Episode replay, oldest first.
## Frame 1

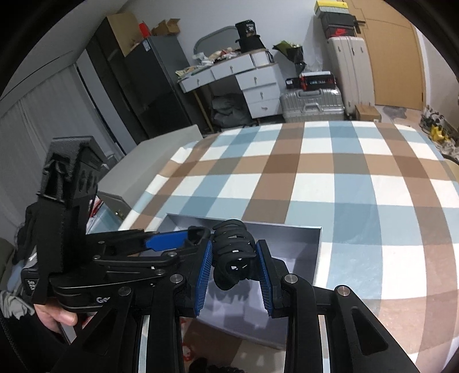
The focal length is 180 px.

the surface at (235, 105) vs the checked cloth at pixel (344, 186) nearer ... The checked cloth at pixel (344, 186).
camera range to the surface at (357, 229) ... 17.2 cm.
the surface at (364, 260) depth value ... 14.4 cm.
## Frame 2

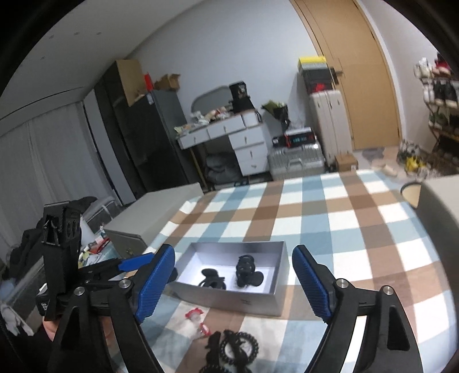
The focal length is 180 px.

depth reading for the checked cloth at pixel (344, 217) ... 32.9 cm.
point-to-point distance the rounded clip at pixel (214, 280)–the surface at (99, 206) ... 176.4 cm.
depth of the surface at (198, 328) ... 21.9 cm.
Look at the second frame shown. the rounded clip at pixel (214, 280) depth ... 27.1 cm.
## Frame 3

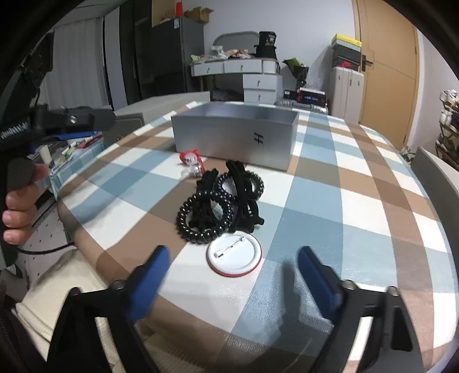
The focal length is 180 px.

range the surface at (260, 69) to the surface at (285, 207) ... 170.0 cm.
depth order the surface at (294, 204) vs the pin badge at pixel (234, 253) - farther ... The surface at (294, 204).
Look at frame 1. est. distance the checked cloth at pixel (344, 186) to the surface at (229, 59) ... 153.6 cm.
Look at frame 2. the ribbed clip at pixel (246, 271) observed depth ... 25.0 cm.
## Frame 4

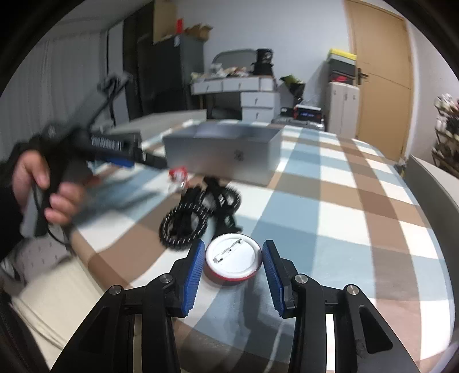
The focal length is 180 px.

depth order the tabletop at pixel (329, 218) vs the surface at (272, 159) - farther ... The surface at (272, 159).
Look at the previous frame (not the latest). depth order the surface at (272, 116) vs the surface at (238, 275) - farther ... The surface at (272, 116).
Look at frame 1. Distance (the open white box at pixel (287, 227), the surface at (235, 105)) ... 183.5 cm.
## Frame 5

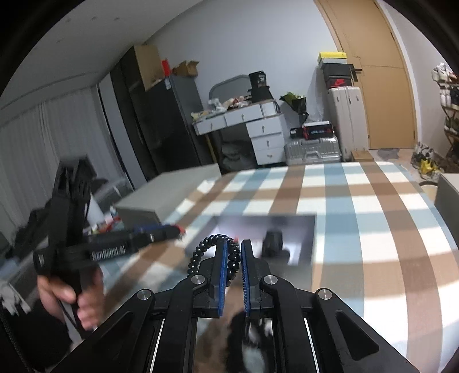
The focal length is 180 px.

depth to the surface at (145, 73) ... 178.7 cm.
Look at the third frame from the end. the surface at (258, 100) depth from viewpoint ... 156.6 cm.
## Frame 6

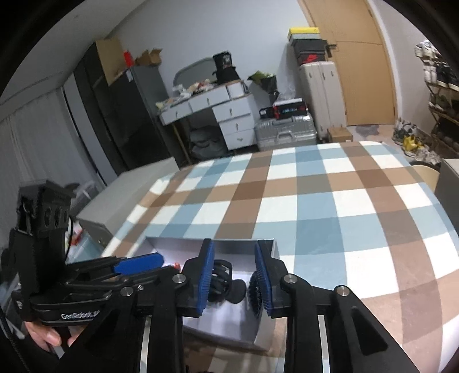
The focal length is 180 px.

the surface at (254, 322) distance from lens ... 14.9 cm.
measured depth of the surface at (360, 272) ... 14.8 cm.
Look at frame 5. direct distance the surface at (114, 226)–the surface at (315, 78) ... 225.6 cm.
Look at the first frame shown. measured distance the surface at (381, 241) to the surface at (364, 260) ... 3.5 cm.
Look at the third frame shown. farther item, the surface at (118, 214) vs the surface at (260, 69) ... The surface at (260, 69).
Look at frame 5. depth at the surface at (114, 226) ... 82.1 cm.
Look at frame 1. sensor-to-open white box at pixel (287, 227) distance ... 14.3 cm.
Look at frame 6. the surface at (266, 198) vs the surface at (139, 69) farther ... The surface at (139, 69).
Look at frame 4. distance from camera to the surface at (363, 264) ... 12.4 cm.
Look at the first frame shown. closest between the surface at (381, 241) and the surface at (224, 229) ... The surface at (224, 229).
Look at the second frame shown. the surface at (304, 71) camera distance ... 121.3 cm.
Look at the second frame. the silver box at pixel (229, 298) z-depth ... 21.2 cm.
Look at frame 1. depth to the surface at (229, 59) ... 117.8 cm.
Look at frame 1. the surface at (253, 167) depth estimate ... 33.9 cm.
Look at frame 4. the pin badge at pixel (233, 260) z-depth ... 12.2 cm.
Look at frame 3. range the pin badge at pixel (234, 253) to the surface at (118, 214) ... 13.7 cm.
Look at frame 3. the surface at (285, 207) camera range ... 17.3 cm.
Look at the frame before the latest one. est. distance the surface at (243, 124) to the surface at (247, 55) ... 91.4 cm.
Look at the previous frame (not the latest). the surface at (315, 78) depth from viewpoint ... 147.2 cm.
